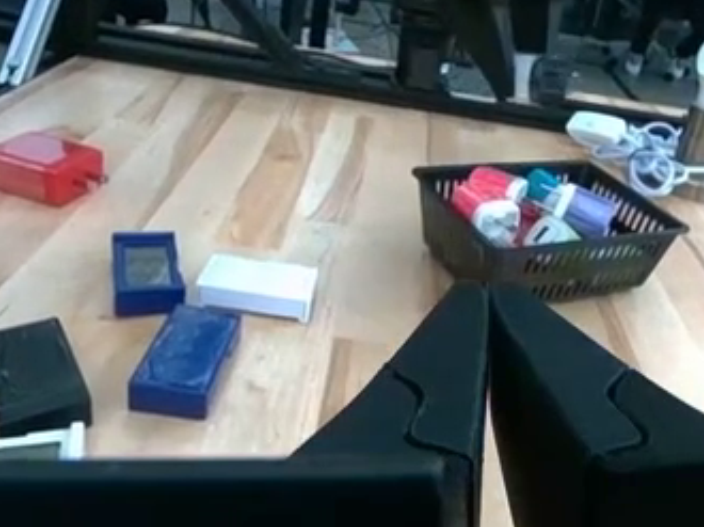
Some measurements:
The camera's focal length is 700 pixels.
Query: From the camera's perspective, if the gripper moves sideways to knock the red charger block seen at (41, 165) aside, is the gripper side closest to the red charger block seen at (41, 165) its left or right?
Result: left
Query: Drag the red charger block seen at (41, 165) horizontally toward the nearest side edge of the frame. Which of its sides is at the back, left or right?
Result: right
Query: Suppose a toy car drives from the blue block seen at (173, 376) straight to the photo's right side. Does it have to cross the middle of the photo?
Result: yes
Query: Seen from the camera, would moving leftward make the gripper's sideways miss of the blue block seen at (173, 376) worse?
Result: no
